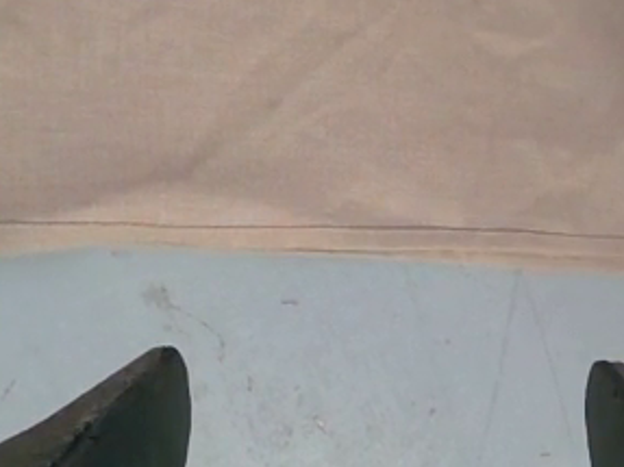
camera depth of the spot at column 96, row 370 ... 13.9 inches.
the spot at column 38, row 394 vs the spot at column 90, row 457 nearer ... The spot at column 90, row 457.
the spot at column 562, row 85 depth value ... 18.3 inches.
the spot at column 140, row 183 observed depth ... 14.3 inches.
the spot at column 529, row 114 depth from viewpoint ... 17.9 inches.
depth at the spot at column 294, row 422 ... 15.4 inches.
